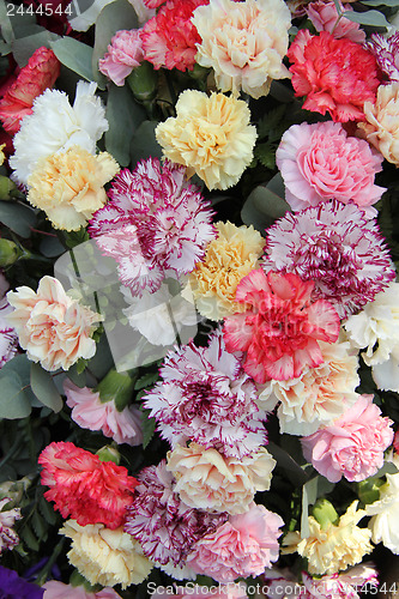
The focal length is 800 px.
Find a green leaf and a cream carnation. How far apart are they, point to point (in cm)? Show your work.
Green leaf: pixel (121, 122), depth ≈ 47.6 cm
Cream carnation: pixel (219, 477), depth ≈ 42.5 cm
Offset across the image ≈ 20.7 cm
Depth offset = 47.6 − 42.5 = 5.1 cm
Distance = √(offset across the image² + depth offset²) = √(20.7² + 5.1²) = 21.3 cm
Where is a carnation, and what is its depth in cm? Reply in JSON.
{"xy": [152, 224], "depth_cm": 40.7}
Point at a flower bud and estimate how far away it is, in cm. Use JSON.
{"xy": [143, 82], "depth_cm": 46.8}
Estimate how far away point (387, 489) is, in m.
0.50
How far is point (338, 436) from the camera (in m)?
0.45
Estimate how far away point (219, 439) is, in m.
0.42
